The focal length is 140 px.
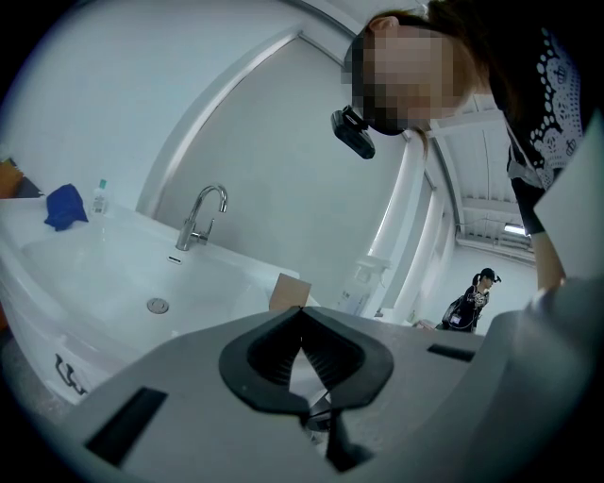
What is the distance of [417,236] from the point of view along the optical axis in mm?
1623

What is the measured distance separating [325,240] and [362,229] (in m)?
0.39

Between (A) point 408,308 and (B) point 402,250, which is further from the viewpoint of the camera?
(A) point 408,308

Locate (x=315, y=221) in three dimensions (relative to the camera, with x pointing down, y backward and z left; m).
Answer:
(-0.125, -0.923, -0.101)

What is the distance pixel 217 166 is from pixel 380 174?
1257mm

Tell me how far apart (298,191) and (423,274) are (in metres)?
1.99

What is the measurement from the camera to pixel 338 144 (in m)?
0.88

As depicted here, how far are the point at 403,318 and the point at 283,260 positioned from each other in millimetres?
1932

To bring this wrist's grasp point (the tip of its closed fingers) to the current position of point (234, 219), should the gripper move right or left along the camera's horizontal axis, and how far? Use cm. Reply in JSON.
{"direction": "left", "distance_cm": 35.3}

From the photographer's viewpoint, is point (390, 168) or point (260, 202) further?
point (390, 168)

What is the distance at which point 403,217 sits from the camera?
1.11 metres

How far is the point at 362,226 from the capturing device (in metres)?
1.13

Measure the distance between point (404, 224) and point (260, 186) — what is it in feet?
4.03

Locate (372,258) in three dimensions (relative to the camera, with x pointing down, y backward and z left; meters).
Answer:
(0.040, -0.300, -0.162)

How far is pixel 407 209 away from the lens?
3.645 feet

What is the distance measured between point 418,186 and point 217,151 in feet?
5.66

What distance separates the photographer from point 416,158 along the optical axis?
112.2 cm

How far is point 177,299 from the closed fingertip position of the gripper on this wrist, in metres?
0.48

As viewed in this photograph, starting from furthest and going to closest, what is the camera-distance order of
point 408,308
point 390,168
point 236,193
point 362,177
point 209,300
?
point 408,308 > point 390,168 > point 362,177 > point 236,193 > point 209,300

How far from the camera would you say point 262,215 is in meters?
0.77

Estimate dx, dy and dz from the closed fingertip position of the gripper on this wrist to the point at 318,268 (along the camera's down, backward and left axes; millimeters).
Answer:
(150, -904, -124)

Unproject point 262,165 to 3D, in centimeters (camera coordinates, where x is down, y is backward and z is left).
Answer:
(-40.7, -71.1, 20.3)

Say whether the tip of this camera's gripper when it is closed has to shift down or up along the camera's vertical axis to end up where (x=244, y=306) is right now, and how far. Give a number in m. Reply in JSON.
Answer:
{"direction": "down", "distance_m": 0.159}

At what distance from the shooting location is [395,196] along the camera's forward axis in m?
1.22

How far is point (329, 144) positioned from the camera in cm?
85.2

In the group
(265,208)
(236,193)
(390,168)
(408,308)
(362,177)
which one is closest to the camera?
(236,193)

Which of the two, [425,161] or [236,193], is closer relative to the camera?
[236,193]
